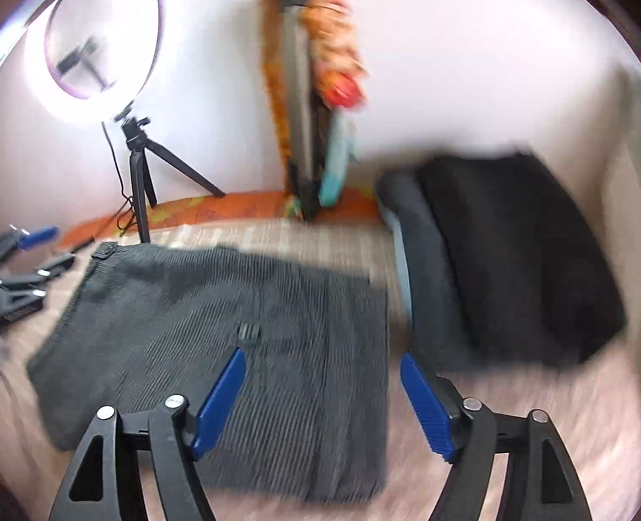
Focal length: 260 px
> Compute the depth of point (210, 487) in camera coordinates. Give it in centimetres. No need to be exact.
About 13 cm.
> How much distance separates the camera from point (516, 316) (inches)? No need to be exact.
About 6 in.
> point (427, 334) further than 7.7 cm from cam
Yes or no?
Yes.
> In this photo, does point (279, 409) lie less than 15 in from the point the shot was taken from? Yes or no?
Yes.
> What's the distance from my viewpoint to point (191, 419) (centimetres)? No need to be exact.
About 6 cm.
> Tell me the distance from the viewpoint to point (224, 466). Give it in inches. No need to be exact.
About 6 in.
